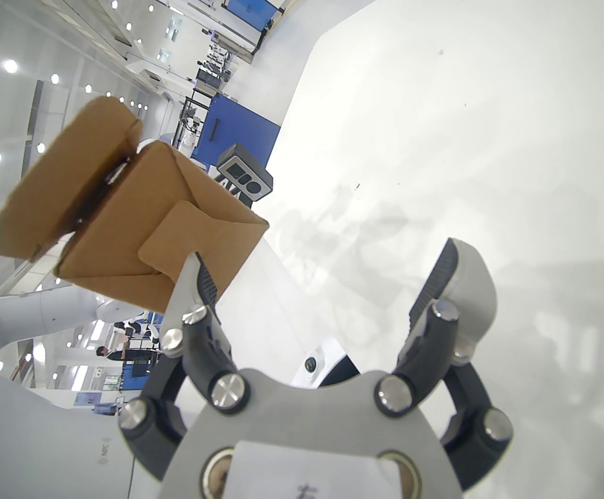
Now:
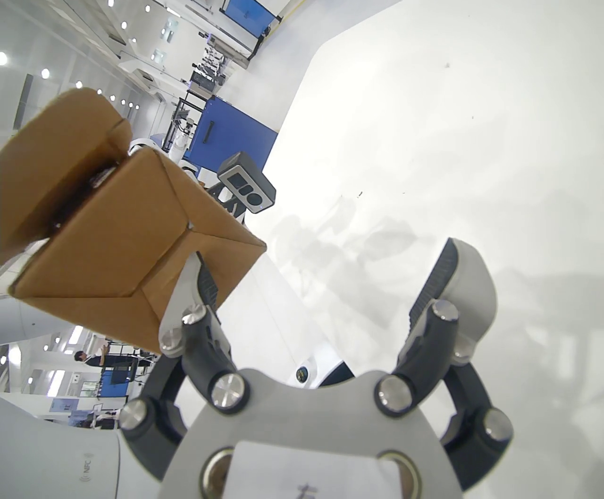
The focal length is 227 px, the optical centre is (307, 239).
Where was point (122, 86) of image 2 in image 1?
[130, 88]
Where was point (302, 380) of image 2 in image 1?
[310, 370]
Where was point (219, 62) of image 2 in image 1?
[224, 58]
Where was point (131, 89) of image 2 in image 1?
[139, 89]
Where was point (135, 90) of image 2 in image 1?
[143, 91]
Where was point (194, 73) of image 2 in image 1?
[200, 70]
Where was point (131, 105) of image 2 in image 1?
[140, 106]
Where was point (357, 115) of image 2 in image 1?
[355, 106]
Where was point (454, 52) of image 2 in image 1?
[449, 38]
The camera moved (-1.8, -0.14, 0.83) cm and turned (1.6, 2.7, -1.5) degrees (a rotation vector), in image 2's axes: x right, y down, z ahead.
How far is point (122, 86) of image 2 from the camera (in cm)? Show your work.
Match in image 1: (130, 88)
Lens distortion: too large to triangulate
Depth: about 479.3 cm
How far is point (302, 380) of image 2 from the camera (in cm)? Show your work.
Match in image 1: (310, 370)
Lens distortion: small
Corrected for the turn = (310, 370) rotated by (-1.6, -2.7, 1.5) degrees = (296, 379)
Parallax in x = 296 - 302 = -6 px, too small to triangulate
Depth: about 73.7 cm
